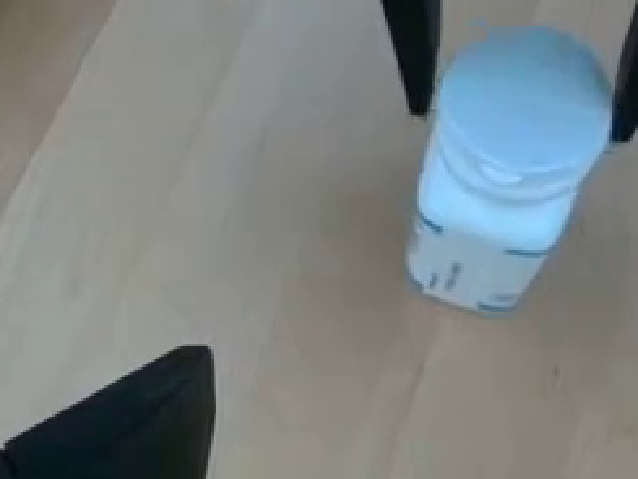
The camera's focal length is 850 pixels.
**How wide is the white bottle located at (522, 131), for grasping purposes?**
I'd estimate 3.5 cm.

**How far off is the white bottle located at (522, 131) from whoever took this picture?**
It's about 18.4 cm away.

